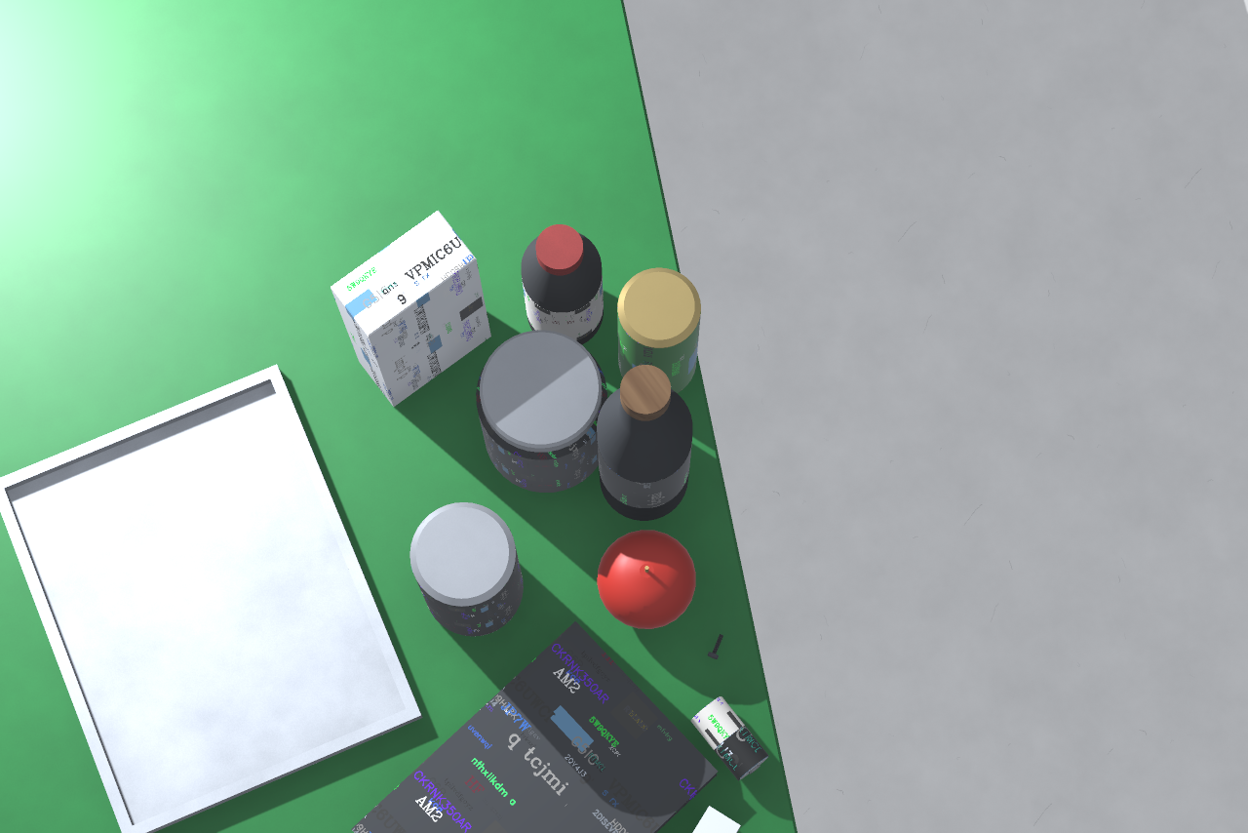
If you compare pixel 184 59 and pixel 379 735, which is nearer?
pixel 379 735

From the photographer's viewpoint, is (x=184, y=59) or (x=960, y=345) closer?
(x=184, y=59)

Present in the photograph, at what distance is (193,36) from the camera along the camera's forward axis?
1813mm

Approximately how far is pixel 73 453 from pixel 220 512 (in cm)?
10.7

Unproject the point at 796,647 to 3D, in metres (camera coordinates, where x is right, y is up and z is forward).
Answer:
(0.157, -0.210, 2.337)

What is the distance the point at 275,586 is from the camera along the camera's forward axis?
171.2 centimetres

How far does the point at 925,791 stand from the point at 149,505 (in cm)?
87.1

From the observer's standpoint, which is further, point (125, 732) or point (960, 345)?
point (960, 345)

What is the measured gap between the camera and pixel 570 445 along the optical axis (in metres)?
1.630

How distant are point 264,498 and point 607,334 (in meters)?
0.258

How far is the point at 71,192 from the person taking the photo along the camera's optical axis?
1784 mm

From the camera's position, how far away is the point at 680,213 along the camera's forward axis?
2.440 metres

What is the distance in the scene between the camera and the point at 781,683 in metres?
2.328

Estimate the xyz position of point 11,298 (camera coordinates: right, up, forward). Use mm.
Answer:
(-421, 81, 1765)

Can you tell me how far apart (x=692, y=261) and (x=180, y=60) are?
28.85 inches

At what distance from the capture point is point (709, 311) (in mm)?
2416

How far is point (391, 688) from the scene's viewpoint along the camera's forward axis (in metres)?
1.695
